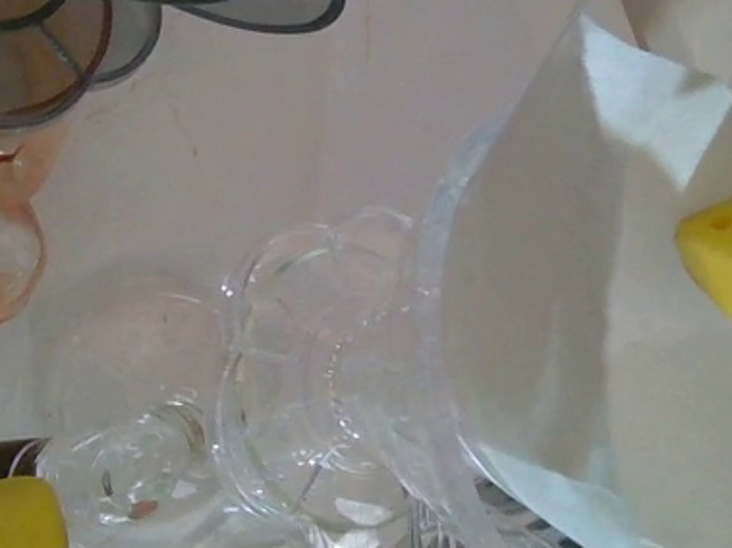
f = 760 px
The distance from the camera to the spot at (252, 33) is 34.4 centimeters.
The range from the camera to the spot at (396, 27) is 41.3 centimeters.
Along the camera's viewing axis, the spot at (273, 271) is 18.9 centimeters out.
The range from the camera to the spot at (366, 247) is 20.7 centimeters.
The extra depth of the spot at (526, 68) over the spot at (203, 224) is 18.1 centimeters.
